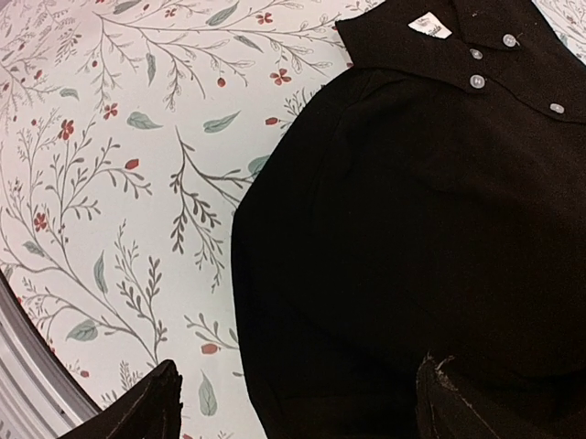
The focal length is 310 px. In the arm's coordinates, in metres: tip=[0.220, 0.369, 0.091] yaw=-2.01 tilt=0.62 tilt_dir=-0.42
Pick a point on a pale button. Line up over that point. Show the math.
Pale button: at (477, 81)
Going straight down, the gripper lands at: (300, 335)
Error right in the image ≈ 0.136 m
Error up in the image ≈ 0.164 m
Image right, in the arm's axes = (cos(yaw), sin(yaw)) = (cos(-2.01), sin(-2.01)) = (-0.425, -0.905)
Image up, in the arm's axes = (-sin(yaw), cos(yaw)) = (0.905, -0.425)
Move = error right · image right + error up · image up = 0.136 · (-0.425, -0.905) + 0.164 · (0.905, -0.425) = (0.091, -0.193) m
Target = tip + move = (0.220, 0.369) + (0.091, -0.193) = (0.311, 0.176) m
Length of the move = √(0.091² + (-0.193)²) = 0.213 m
Lined up already (within 0.02 m)? 0.213 ≥ 0.02, so no
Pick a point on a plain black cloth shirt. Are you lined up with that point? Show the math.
Plain black cloth shirt: at (409, 224)
Going straight down, the gripper lands at: (300, 335)
Error right in the image ≈ 0.065 m
Error up in the image ≈ 0.061 m
Image right, in the arm's axes = (cos(yaw), sin(yaw)) = (cos(-2.01), sin(-2.01)) = (-0.425, -0.905)
Image up, in the arm's axes = (-sin(yaw), cos(yaw)) = (0.905, -0.425)
Move = error right · image right + error up · image up = 0.065 · (-0.425, -0.905) + 0.061 · (0.905, -0.425) = (0.028, -0.085) m
Target = tip + move = (0.220, 0.369) + (0.028, -0.085) = (0.248, 0.284) m
Length of the move = √(0.028² + (-0.085)²) = 0.089 m
Lined up (within 0.02 m)? 0.089 ≥ 0.02, so no
